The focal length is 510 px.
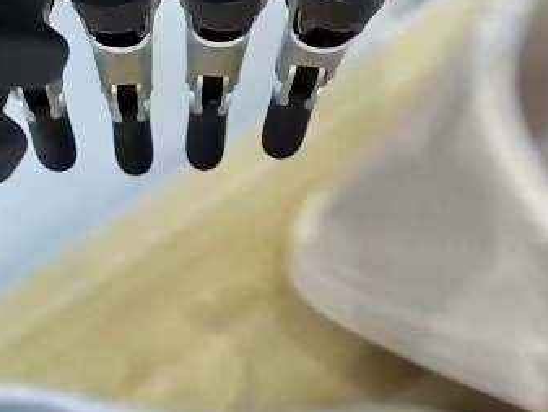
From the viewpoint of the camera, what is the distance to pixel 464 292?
0.21 m

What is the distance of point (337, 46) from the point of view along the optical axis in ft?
0.41

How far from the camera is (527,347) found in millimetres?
201

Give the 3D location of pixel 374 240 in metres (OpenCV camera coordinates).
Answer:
(0.040, 0.015, 0.223)

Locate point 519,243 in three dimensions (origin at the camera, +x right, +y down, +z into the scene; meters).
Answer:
(0.082, 0.014, 0.195)

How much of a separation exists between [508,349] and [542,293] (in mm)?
25

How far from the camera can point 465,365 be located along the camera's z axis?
0.21m

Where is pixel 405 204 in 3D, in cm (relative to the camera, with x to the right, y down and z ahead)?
(5.0, 0.0, 21.7)

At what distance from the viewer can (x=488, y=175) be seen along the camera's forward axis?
197 millimetres

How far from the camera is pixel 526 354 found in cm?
20.2

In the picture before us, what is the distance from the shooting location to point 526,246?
0.19m

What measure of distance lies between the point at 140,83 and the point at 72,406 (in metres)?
0.14

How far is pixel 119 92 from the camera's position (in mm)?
144

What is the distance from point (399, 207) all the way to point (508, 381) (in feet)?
0.25

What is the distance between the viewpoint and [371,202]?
22.6cm
